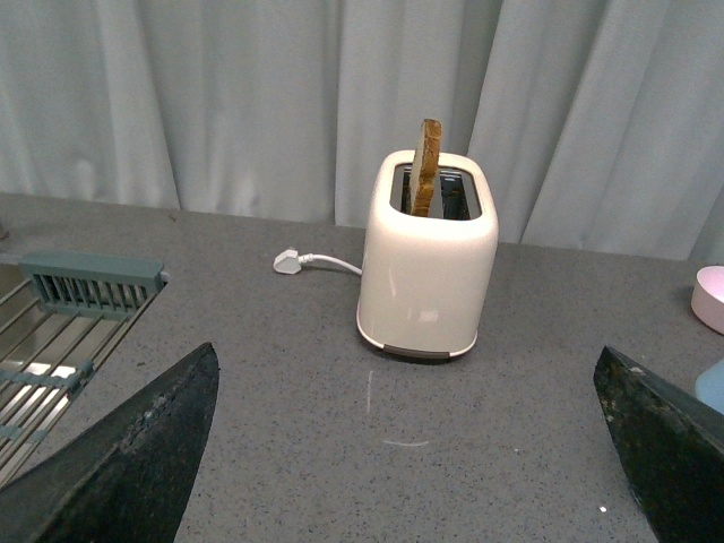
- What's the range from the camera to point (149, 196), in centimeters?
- 75.7 centimeters
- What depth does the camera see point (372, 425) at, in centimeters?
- 41.9 centimeters
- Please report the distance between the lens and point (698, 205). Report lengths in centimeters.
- 66.3 centimeters
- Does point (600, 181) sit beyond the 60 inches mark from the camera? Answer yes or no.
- no
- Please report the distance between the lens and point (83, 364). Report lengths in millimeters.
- 484 millimeters
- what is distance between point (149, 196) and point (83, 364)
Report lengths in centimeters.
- 36.2 centimeters
